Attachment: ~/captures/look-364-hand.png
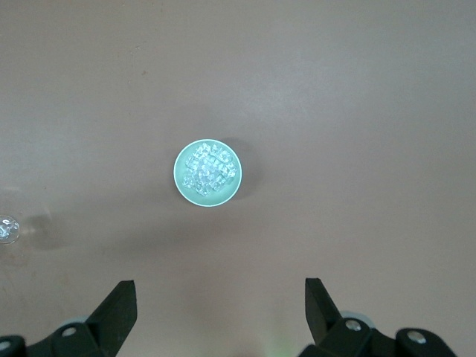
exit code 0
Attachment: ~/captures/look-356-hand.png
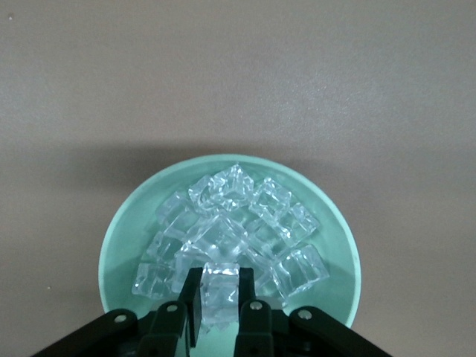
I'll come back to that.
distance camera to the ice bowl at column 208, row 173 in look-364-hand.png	59.6 centimetres
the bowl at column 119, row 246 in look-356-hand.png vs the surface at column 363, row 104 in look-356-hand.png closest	The bowl at column 119, row 246 in look-356-hand.png
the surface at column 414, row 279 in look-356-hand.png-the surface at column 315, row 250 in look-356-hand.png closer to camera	The surface at column 315, row 250 in look-356-hand.png
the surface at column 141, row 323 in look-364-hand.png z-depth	68.1 centimetres
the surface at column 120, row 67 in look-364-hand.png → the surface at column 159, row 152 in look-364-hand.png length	18.9 centimetres
